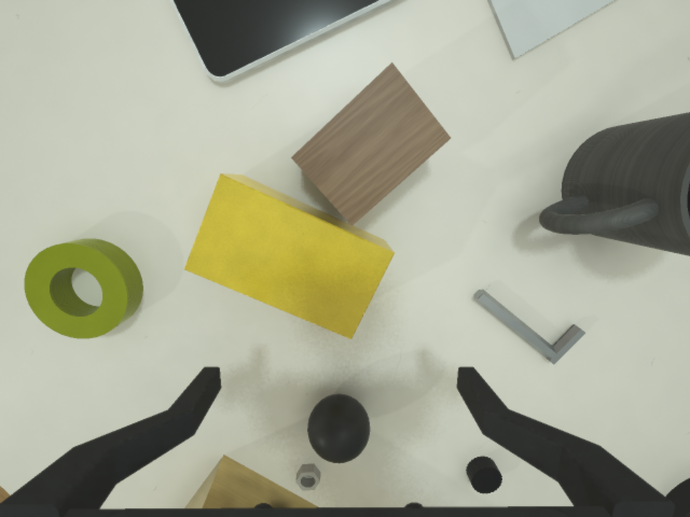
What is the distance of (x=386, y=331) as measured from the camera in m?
0.25

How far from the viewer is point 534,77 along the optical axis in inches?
8.61

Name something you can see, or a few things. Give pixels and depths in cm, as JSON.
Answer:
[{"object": "mug", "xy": [625, 179], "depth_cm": 18.2}, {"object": "cap", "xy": [484, 474], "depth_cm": 26.7}, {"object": "block", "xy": [288, 254], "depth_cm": 19.3}, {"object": "nut", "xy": [307, 481], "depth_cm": 27.4}, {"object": "ball", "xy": [339, 428], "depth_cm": 22.4}, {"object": "hex key", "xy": [526, 331], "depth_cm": 24.6}]

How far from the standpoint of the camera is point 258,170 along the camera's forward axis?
22.7 centimetres

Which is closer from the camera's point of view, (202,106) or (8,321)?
(202,106)

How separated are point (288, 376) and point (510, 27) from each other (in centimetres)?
26.5

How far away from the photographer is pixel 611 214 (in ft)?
0.55

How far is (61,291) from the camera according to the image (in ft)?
0.76

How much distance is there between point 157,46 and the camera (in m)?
0.21

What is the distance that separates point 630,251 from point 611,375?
0.09 metres

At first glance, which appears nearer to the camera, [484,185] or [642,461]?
[484,185]

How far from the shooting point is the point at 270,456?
10.73 inches

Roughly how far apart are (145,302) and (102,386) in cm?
7.3

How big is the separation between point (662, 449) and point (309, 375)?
283mm

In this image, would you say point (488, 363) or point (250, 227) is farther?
point (488, 363)

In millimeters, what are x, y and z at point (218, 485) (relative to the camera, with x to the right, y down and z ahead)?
(-88, 157, 247)

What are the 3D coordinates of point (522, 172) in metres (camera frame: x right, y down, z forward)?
(0.115, -0.055, 0.231)

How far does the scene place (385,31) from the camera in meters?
0.21
